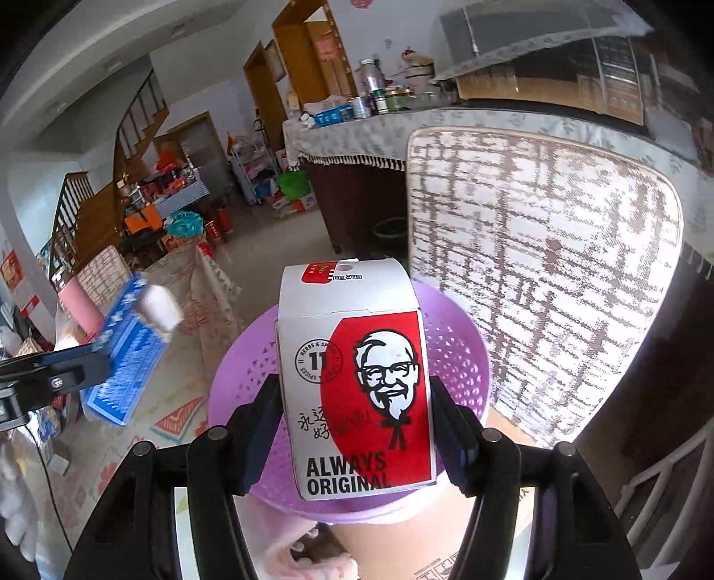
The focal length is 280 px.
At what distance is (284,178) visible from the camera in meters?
2.789

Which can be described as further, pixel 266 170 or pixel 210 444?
pixel 266 170

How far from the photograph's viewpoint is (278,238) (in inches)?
97.66

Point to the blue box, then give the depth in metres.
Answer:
[130,353], 0.127 metres

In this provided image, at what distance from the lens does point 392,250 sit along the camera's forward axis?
1.428 m

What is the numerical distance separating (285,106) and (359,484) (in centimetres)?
318.2

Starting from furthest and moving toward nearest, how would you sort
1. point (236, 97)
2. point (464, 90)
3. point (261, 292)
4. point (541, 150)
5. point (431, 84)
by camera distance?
1. point (236, 97)
2. point (261, 292)
3. point (431, 84)
4. point (464, 90)
5. point (541, 150)

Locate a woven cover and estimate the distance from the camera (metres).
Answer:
(545, 277), 0.278 metres

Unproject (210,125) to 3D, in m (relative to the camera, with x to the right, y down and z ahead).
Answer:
(-2.447, -3.167, 3.491)

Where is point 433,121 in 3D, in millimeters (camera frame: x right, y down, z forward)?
(228, -521, 612)

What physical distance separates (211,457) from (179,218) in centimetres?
281.1

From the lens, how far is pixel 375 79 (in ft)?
2.589

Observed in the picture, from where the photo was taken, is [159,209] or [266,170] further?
[266,170]

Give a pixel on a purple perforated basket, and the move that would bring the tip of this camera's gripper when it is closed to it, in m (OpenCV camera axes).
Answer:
[455, 357], offset (0.093, 0.009, 0.106)

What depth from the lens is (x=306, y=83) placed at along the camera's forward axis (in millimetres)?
1972

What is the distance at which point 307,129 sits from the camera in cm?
136.3

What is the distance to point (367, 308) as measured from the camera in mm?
124

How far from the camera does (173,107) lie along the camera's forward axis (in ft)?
9.739

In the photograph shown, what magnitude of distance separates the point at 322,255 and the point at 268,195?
229.4 cm

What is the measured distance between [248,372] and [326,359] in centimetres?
16.1
